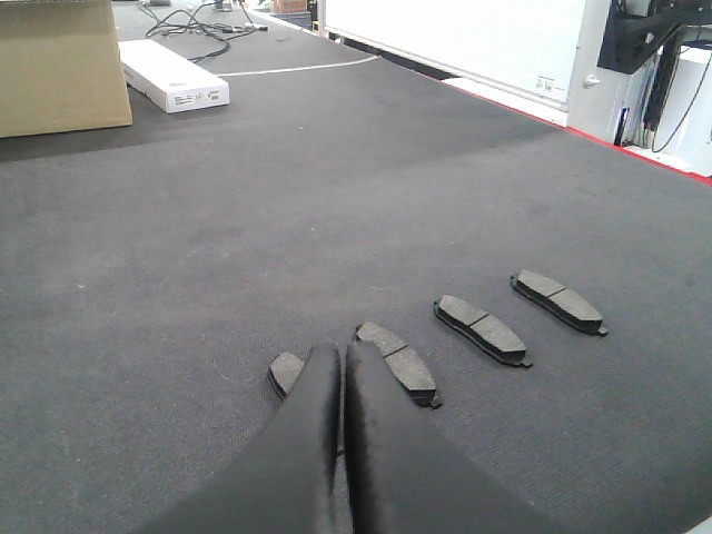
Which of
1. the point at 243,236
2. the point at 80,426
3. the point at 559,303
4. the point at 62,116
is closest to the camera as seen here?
the point at 80,426

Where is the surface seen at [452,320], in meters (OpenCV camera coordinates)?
(0.109, 0.077, 0.547)

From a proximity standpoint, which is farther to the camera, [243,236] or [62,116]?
[62,116]

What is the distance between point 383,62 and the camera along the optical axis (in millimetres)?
1590

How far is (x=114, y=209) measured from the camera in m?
0.763

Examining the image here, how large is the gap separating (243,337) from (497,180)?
0.515 meters

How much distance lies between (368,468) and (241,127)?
1055mm

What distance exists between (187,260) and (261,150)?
1.219 ft

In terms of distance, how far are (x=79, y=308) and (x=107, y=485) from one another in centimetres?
22.7

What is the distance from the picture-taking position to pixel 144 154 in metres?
0.945

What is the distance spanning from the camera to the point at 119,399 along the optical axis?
460 millimetres

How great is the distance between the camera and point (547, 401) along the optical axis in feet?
1.530

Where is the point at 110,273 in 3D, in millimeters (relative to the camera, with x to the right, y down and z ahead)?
(-262, 33, 623)

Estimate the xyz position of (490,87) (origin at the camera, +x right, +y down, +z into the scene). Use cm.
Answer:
(35.0, -37.4, 131.3)

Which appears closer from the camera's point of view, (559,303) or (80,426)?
(80,426)

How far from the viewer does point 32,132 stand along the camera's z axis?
1007mm

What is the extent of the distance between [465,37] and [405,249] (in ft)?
2.906

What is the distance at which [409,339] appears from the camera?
53.0 cm

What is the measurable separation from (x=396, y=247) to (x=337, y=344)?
0.684 ft

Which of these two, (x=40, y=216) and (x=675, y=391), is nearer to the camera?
(x=675, y=391)

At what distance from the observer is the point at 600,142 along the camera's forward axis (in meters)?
1.025

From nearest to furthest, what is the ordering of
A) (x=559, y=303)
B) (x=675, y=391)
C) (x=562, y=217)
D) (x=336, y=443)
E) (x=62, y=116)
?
(x=336, y=443), (x=675, y=391), (x=559, y=303), (x=562, y=217), (x=62, y=116)

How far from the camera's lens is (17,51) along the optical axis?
3.091 ft
